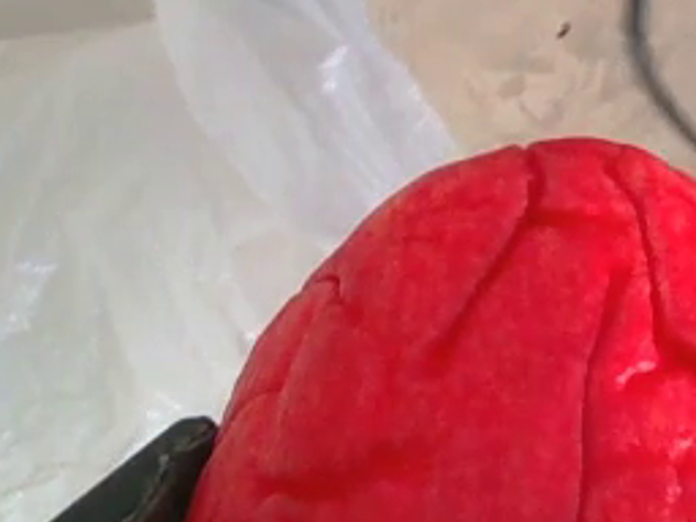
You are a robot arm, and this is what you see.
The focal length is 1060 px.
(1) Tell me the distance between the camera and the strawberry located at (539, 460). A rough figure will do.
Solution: From the look of it, the strawberry located at (539, 460) is 7 centimeters from the camera.
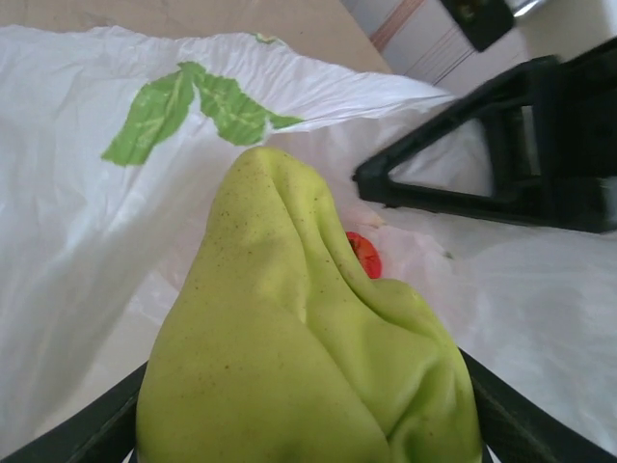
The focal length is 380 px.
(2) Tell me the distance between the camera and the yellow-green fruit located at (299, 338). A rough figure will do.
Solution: From the look of it, the yellow-green fruit located at (299, 338) is 7 centimeters from the camera.
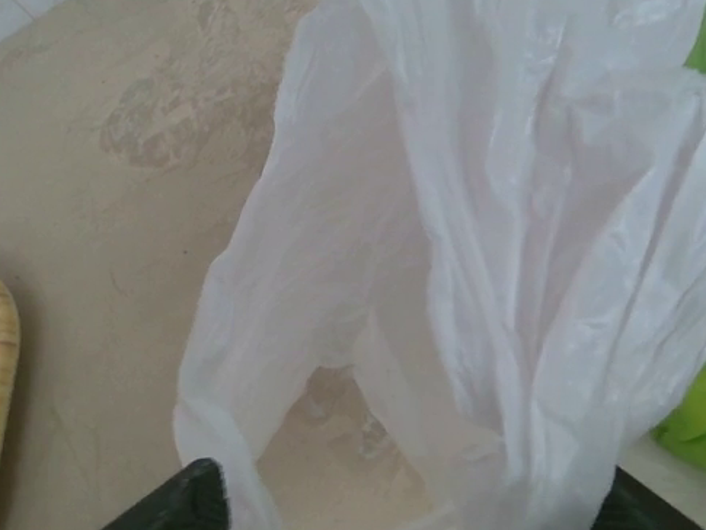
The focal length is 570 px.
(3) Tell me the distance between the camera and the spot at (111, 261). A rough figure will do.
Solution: From the look of it, the spot at (111, 261) is 34 centimeters from the camera.
